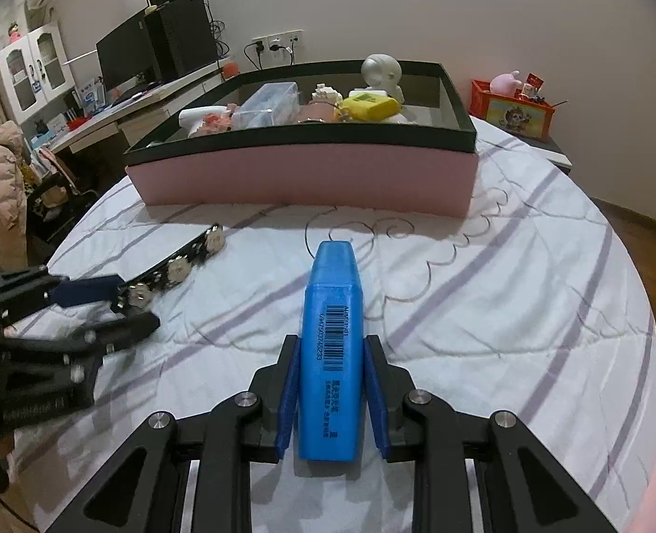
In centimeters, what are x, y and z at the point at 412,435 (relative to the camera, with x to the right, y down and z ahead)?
(2.2, 4.5, 6.5)

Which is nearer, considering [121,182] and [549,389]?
[549,389]

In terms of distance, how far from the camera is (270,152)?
0.17 m

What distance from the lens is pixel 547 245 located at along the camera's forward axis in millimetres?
139

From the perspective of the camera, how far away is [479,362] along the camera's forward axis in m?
0.11

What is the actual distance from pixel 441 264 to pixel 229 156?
0.15m

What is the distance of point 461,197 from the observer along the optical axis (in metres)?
0.16

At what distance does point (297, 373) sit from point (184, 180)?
0.18m

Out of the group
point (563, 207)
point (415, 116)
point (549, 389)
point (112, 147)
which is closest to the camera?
point (549, 389)

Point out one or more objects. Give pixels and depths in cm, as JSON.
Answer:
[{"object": "long cardboard box", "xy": [308, 181], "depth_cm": 17.7}, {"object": "flat plastic highlighter", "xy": [333, 340], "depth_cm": 10.7}, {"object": "white quilted bedspread", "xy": [500, 289], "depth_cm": 12.7}]

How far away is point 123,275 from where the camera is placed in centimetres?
17.3

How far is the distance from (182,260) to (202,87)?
3.841 ft

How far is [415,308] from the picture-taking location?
0.13 meters

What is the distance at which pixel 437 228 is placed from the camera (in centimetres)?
16.1

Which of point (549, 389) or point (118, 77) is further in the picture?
point (118, 77)

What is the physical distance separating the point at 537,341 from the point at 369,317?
8.3 cm

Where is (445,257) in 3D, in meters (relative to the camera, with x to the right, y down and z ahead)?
(0.062, -0.005, 0.146)

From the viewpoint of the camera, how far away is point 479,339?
4.42 inches
